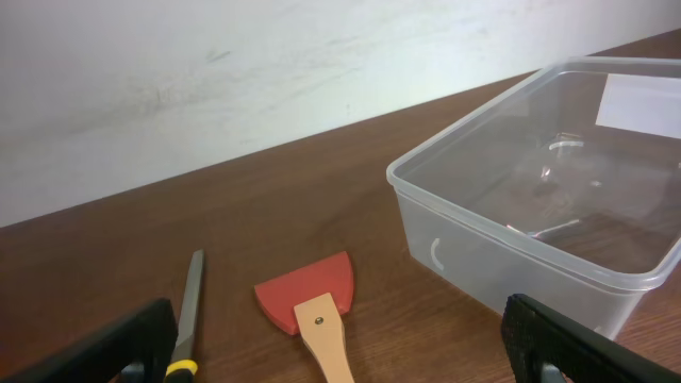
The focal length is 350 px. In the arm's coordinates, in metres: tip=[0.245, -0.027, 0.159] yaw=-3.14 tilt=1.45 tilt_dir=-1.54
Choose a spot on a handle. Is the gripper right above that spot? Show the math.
Handle: pixel (320, 323)
Going straight down, the gripper lands: below the picture
Error right in the picture ≈ -0.050 m
Error up in the picture ≈ 0.116 m
Picture right, in the arm's axes = (cos(yaw), sin(yaw)) = (cos(-3.14), sin(-3.14)) = (-1.000, -0.002)
Picture up, in the arm's axes = (-sin(yaw), cos(yaw)) = (0.002, -1.000)
Move = error right × picture right + error up × picture up = -0.050 × (-1.000, -0.002) + 0.116 × (0.002, -1.000) = (0.050, -0.116) m
Target = tip + move = (0.245, -0.027) + (0.050, -0.116) = (0.295, -0.143) m
Length of the move = √(0.050² + (-0.116)²) = 0.126 m
Lined up (within 0.02 m)? 0.126 ≥ 0.02, so no
